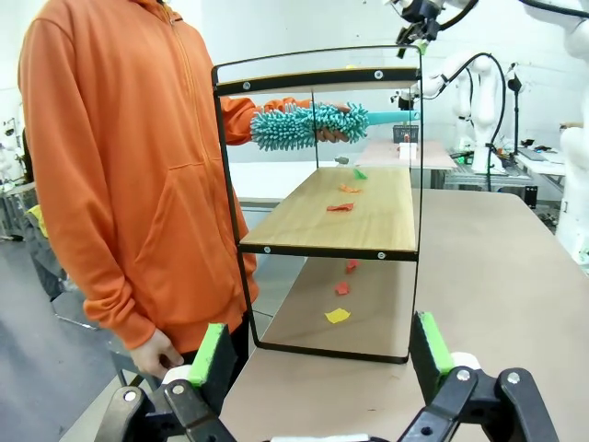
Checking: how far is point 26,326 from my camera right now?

approx. 175.3 cm

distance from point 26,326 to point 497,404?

approx. 271.7 cm

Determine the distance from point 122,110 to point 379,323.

approx. 49.0 cm

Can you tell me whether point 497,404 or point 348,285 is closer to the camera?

point 497,404

